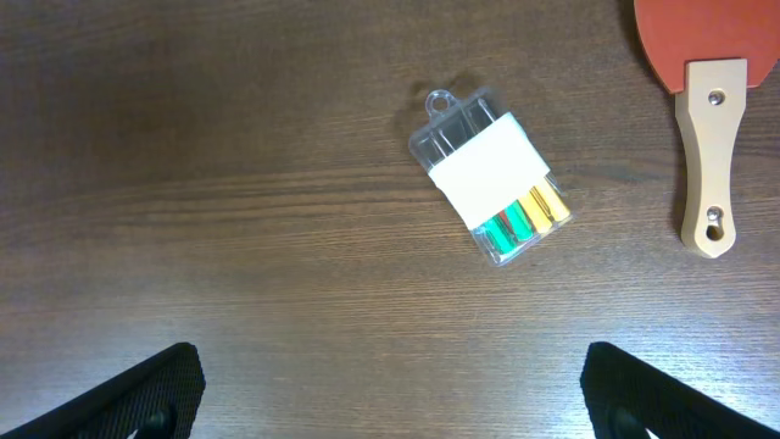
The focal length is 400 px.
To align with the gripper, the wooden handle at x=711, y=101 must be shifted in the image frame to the left.
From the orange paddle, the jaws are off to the left as seen in the photo.
